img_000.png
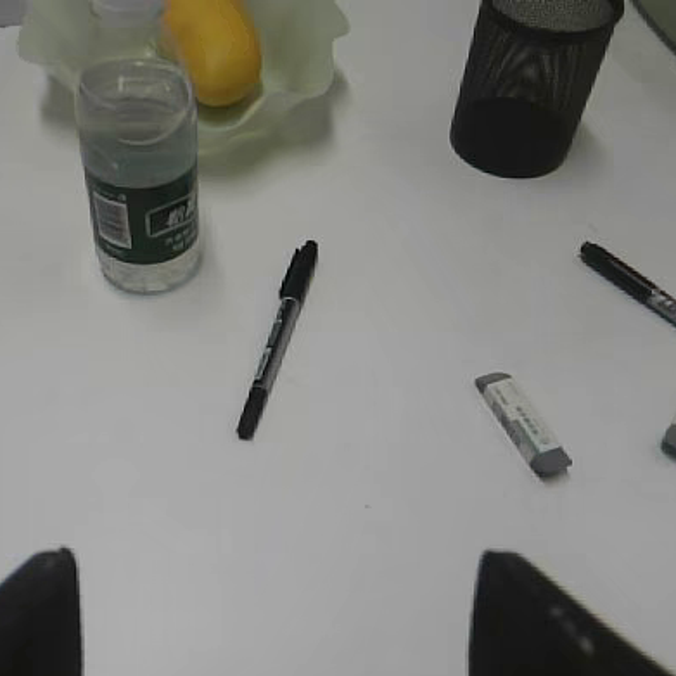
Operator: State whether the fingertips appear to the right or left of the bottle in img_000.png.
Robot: Right
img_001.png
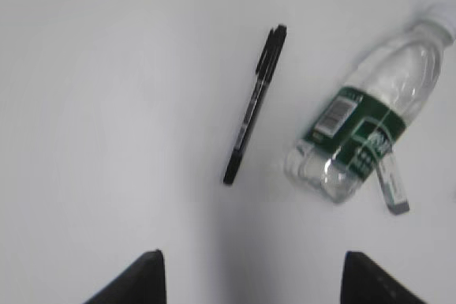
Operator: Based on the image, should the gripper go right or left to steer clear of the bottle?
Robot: Left
